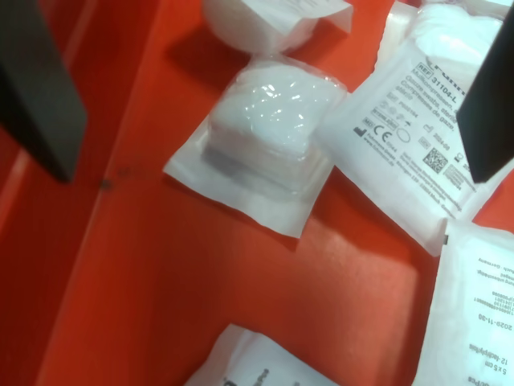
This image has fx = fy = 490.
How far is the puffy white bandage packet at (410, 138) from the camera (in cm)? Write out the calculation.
Real size ≈ 7.0 cm
Edges: (359, 88), (481, 207)
Size in pixels = sqrt((481 - 359)^2 + (207 - 88)^2) = 170 px
Distance = focal length * real size / size in pixels = 490 * 7.0 / 170 = 20.2 cm
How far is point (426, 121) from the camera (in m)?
0.203
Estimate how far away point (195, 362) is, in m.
0.186
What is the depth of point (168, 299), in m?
0.198
